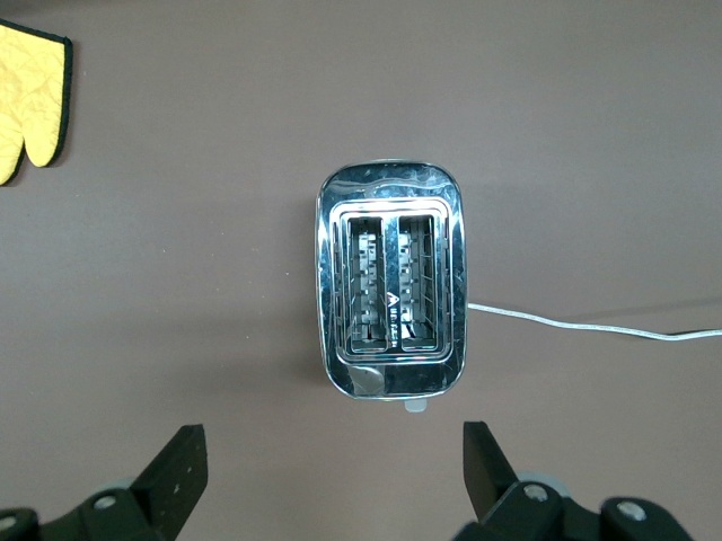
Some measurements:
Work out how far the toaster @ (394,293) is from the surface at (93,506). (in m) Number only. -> 0.362
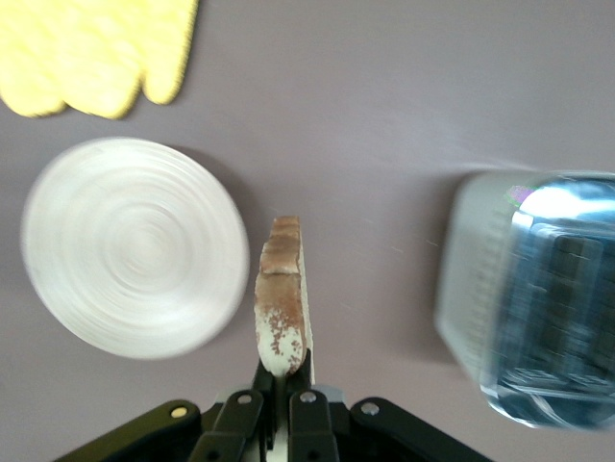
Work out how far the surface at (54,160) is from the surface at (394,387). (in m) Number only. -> 0.595
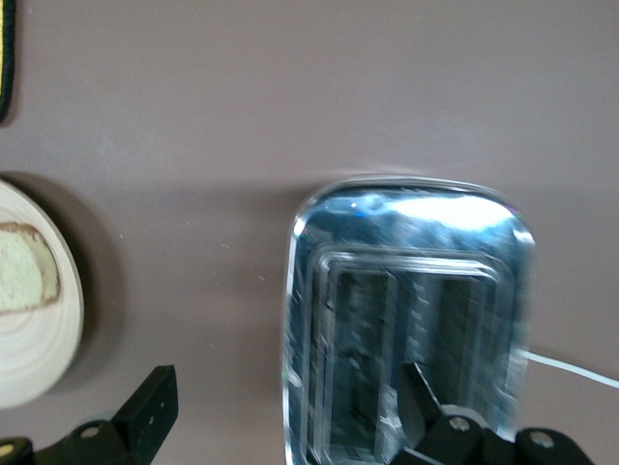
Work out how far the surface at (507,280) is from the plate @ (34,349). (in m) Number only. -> 0.544
